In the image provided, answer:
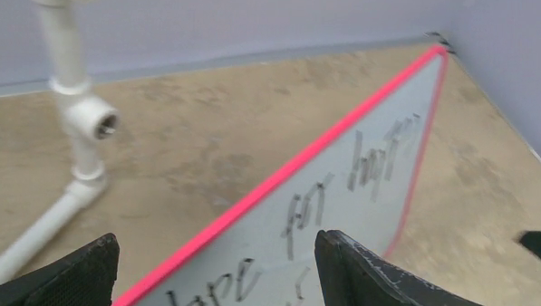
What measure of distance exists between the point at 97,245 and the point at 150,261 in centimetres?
35.9

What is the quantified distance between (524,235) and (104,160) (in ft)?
1.57

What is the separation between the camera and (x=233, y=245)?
214mm

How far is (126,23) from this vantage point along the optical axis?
56.9 cm

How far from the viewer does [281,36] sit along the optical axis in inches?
28.21

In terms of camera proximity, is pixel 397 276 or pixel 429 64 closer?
pixel 397 276

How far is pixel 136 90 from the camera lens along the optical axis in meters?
0.59

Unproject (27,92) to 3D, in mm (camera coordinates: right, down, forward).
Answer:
(-353, -88, 545)

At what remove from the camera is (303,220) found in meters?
0.27

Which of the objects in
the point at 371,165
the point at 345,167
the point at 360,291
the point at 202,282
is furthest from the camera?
the point at 371,165

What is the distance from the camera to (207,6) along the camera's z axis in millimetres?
604

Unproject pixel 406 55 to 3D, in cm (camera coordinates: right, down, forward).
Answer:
(26.8, -19.2, 79.9)

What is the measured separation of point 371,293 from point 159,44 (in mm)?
605

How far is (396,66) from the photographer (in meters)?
0.77

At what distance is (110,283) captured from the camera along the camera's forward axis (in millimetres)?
120

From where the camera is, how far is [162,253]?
457 mm

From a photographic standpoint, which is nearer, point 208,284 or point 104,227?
point 208,284

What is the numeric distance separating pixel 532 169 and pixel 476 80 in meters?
0.24

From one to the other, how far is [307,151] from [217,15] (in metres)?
0.46

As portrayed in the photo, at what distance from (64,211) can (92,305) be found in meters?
0.38

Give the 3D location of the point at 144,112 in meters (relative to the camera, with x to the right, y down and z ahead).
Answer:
(-0.188, -0.060, 0.572)

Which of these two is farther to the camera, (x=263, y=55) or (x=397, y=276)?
(x=263, y=55)

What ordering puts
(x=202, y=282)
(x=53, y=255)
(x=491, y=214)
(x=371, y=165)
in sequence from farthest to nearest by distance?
(x=491, y=214) > (x=53, y=255) > (x=371, y=165) > (x=202, y=282)
